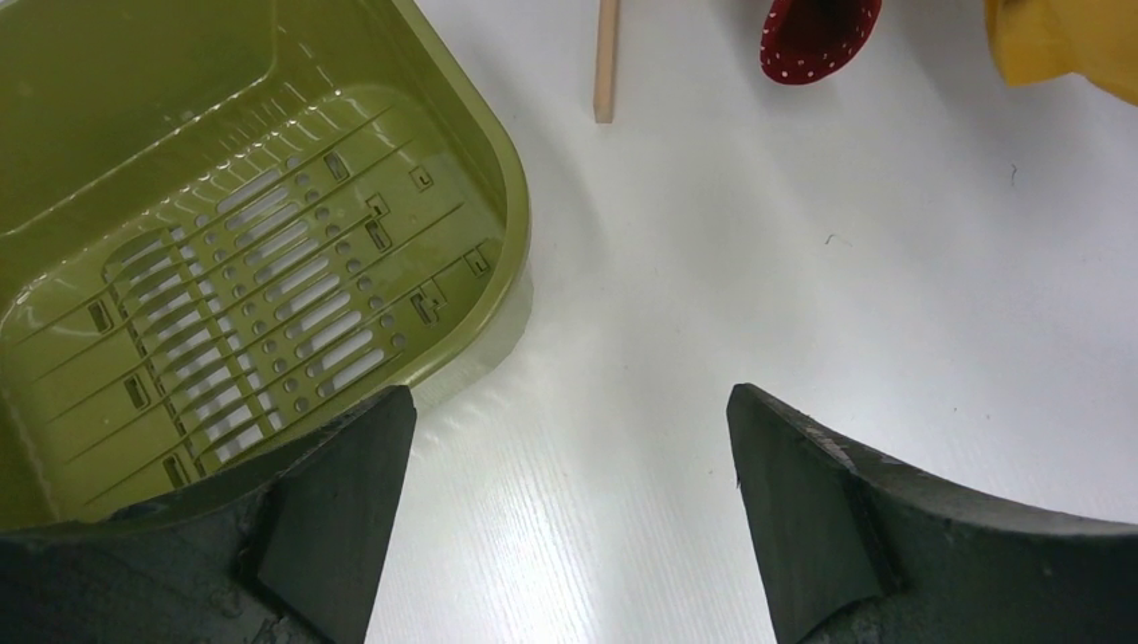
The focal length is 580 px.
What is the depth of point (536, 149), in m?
0.427
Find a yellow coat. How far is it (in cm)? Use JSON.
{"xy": [1052, 36], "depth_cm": 26.4}
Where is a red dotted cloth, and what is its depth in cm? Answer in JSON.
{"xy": [816, 30], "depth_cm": 32.9}
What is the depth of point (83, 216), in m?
0.398
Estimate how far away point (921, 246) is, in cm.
39.1
